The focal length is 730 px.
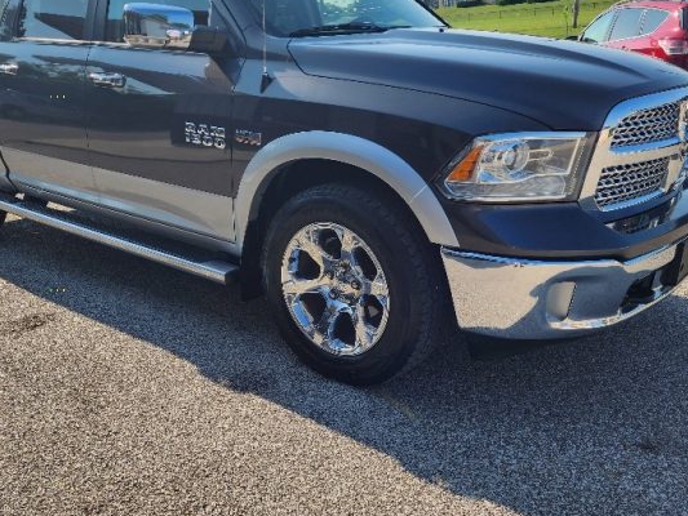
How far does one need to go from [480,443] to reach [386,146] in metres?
1.19

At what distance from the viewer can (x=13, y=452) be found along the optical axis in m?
2.73

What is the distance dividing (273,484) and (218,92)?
5.79 ft

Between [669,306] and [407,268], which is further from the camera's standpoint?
[669,306]

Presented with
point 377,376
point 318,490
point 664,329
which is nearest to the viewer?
point 318,490

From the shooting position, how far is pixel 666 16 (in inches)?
353

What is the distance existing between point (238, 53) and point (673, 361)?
2.48 metres

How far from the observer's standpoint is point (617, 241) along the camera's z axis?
9.00ft

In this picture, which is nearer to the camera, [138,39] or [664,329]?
[138,39]

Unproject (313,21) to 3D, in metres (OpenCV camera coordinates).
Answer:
(-0.15, -1.18, 3.60)

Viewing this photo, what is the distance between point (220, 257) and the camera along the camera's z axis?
3782mm

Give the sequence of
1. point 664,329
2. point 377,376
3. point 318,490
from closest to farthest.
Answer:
point 318,490, point 377,376, point 664,329

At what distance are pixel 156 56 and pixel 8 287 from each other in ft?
6.16

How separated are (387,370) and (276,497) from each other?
0.78 m

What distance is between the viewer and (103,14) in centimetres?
396

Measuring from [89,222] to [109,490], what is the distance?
225 cm

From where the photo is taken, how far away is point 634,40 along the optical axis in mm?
9244

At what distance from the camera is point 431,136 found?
8.94 ft

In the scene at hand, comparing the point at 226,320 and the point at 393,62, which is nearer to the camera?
the point at 393,62

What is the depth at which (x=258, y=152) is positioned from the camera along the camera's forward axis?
321 centimetres

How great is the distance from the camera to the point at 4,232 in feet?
18.8

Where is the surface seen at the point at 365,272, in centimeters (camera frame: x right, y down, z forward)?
(9, 6, 309)

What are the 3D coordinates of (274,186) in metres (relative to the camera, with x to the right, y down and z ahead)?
(-0.32, -0.33, 3.37)
